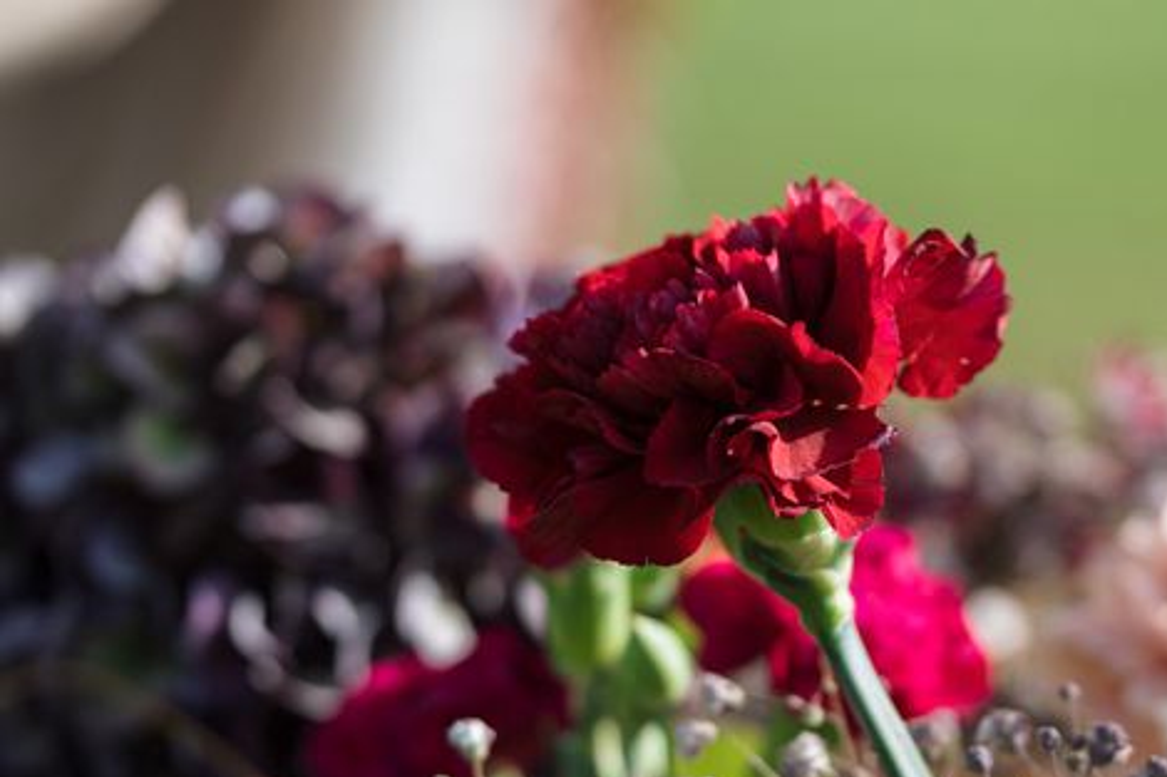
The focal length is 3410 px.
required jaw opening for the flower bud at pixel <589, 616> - 13 millimetres
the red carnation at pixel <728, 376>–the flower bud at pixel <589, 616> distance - 132 millimetres
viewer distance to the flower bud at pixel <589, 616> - 512 millimetres
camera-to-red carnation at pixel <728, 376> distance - 385 millimetres
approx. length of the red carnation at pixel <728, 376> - 63 millimetres
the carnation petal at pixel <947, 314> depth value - 405 millimetres
